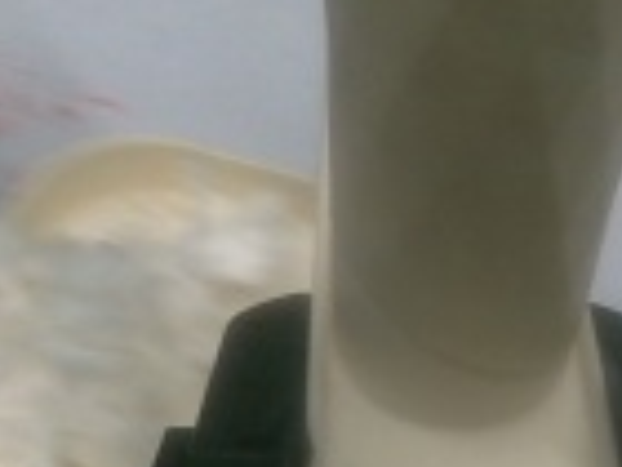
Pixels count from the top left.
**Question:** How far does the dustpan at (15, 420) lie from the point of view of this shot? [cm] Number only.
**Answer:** 21.4

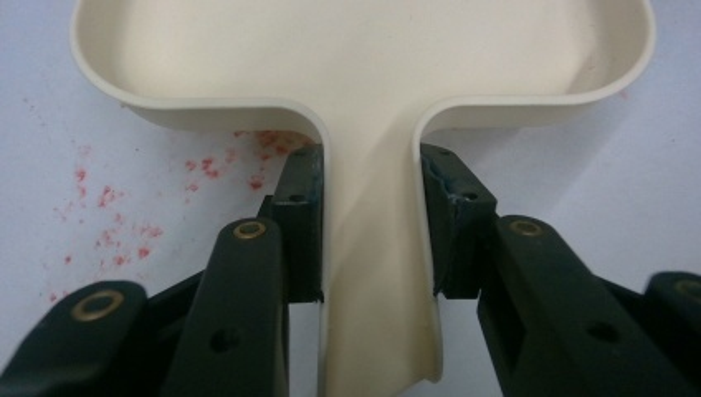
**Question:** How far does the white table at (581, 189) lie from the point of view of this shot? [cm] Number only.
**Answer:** 14.0

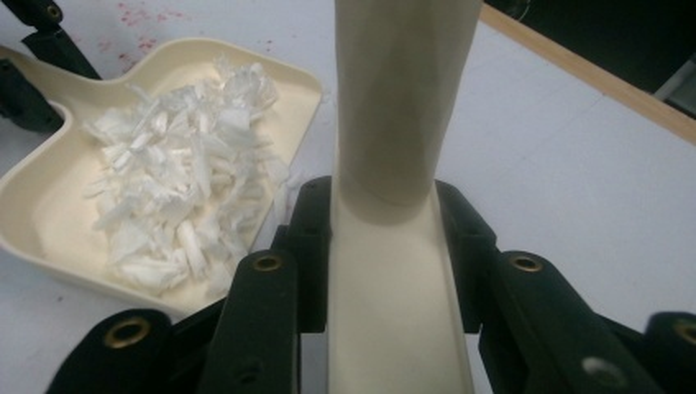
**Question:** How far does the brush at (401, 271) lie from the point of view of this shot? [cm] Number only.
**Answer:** 8.0

